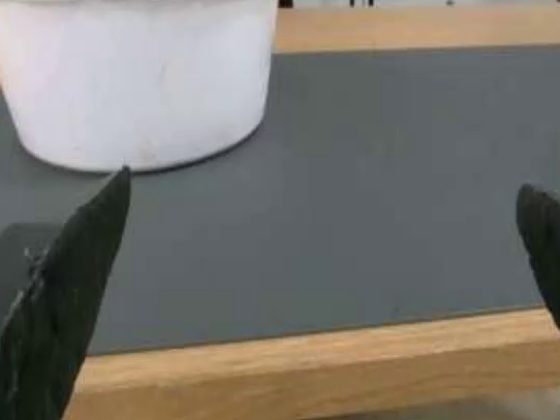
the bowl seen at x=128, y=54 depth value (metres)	0.300
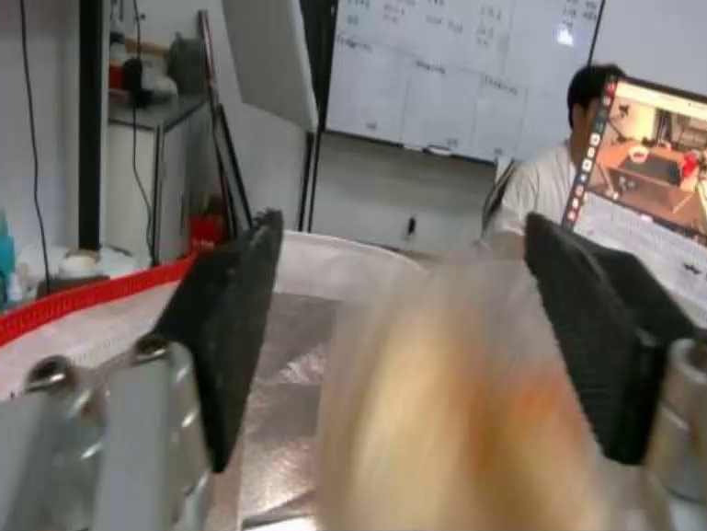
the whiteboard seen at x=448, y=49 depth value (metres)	2.626
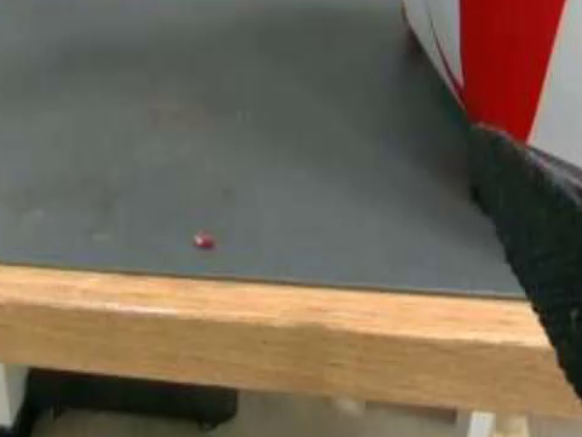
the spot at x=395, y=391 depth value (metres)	0.240
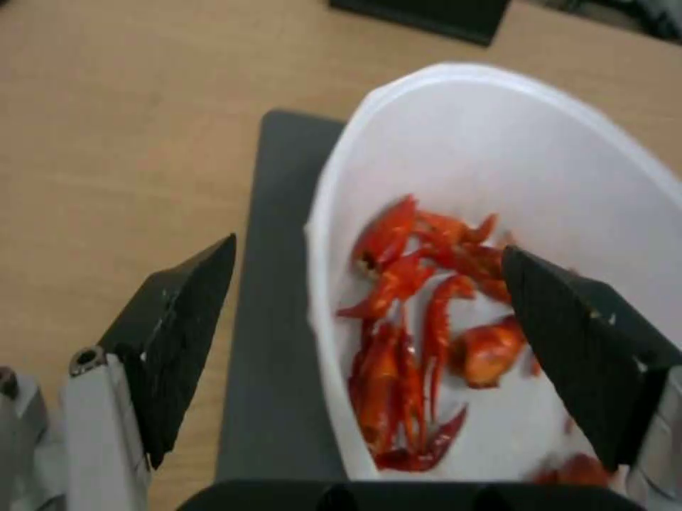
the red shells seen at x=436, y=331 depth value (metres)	0.224
